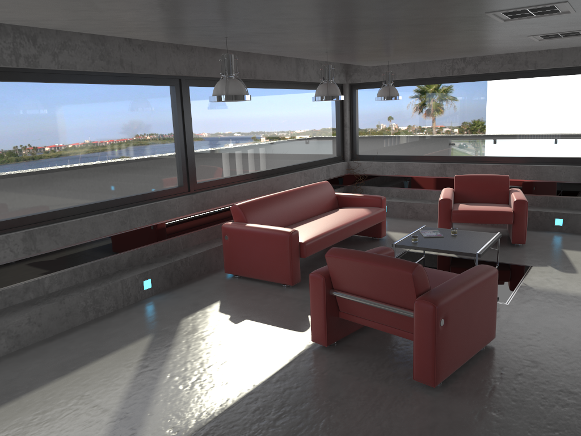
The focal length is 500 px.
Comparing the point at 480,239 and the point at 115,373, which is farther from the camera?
the point at 480,239

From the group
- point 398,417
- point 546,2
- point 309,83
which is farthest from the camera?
point 309,83

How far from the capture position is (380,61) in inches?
293

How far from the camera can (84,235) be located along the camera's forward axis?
5265mm

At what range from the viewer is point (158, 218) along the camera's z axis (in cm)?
607

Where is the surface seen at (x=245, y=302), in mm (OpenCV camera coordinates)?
(-474, 897, 5358)

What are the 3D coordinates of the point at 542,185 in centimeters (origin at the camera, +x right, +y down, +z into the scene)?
(405, -52, 807)

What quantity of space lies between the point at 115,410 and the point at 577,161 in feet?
24.6

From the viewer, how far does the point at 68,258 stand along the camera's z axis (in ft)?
16.9

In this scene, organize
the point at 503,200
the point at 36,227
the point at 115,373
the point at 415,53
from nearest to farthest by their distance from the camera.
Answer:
the point at 115,373 → the point at 36,227 → the point at 415,53 → the point at 503,200

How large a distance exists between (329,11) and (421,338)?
93.7 inches

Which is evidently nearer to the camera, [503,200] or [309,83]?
[503,200]

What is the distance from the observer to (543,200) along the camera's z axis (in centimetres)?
811

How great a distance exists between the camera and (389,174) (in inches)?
375

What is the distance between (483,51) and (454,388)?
4794 mm

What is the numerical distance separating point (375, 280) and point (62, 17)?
112 inches

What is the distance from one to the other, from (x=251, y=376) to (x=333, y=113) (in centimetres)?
671

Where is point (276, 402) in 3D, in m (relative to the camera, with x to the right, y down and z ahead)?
(-0.10, 1.27, 3.48)

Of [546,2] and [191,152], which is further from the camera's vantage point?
[191,152]

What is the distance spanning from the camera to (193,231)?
6.59 metres

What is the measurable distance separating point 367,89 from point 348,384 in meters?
7.09

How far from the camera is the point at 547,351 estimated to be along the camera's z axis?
4032mm

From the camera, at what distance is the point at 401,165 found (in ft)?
30.7
